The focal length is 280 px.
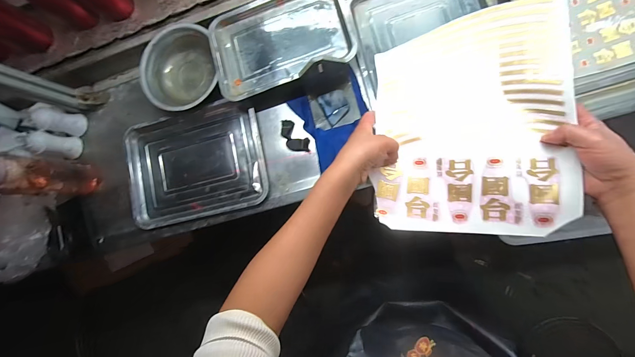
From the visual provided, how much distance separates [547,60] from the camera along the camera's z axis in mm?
363

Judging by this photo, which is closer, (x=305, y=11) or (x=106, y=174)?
(x=305, y=11)

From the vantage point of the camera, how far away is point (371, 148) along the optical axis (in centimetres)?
36.1

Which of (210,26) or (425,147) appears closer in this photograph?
(425,147)

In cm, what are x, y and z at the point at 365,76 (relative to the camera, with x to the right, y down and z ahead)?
(10.4, -22.2, 60.9)

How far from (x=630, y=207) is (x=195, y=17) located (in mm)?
823

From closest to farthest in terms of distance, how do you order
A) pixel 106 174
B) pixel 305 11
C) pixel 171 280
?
pixel 305 11, pixel 106 174, pixel 171 280

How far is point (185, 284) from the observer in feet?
5.19

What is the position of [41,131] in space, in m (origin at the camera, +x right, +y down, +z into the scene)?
(-0.665, -0.114, 0.676)

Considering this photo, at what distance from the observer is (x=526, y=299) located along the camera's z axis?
1.15m

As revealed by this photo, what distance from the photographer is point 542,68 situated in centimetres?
36.8

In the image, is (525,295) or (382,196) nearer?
(382,196)

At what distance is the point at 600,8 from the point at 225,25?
2.701 ft

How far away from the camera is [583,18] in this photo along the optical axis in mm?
617

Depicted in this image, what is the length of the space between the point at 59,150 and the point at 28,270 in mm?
310

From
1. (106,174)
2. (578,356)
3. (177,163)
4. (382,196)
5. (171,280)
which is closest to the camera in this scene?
(382,196)

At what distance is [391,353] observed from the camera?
1.184 ft

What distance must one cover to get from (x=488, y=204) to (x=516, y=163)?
0.07 metres

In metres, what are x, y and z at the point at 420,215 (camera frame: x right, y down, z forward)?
(0.150, 0.053, 0.406)

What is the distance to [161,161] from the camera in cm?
69.9

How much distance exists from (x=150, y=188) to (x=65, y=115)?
0.29m

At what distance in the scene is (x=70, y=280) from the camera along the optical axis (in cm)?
112.6

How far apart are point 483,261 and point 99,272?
5.446ft
